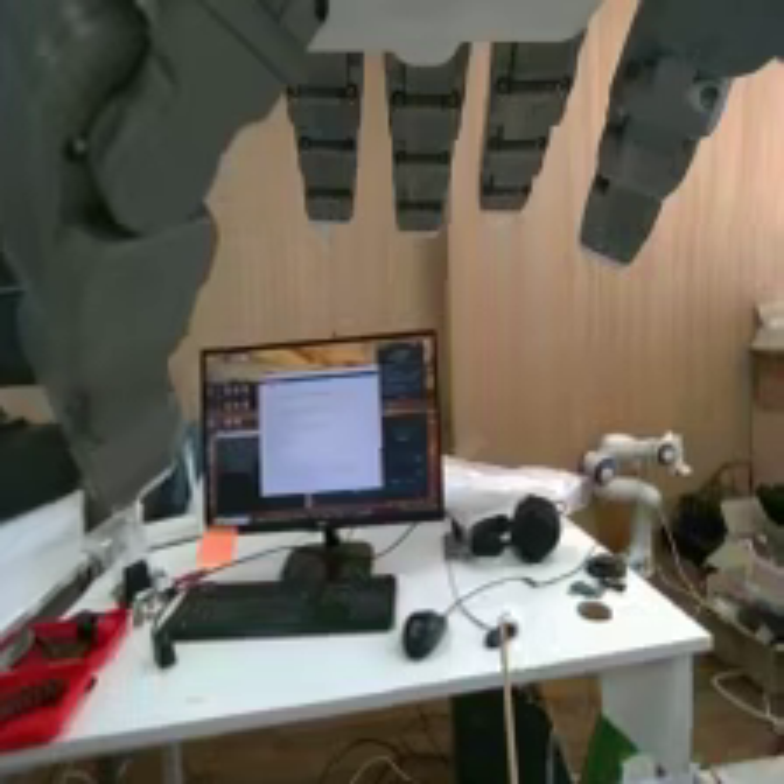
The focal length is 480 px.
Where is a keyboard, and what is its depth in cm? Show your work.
Position in the image: (208, 610)
Edge pixels: (172, 614), (392, 603)
Apparent size = sqrt((392 - 172)**2 + (614 - 603)**2) = 220 px
Physical size ~ 42.6 cm
Distance from the camera = focal length * physical size / apparent size = 480 * 42.6 / 220 = 92.9 cm
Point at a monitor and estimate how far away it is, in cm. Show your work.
Position in the image: (348, 432)
Edge pixels: (203, 439), (438, 427)
Apparent size = sqrt((438 - 203)**2 + (439 - 427)**2) = 235 px
Physical size ~ 52.5 cm
Distance from the camera = focal length * physical size / apparent size = 480 * 52.5 / 235 = 107.2 cm
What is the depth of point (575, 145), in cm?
252.3
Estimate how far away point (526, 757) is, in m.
1.010
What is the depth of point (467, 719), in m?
1.064
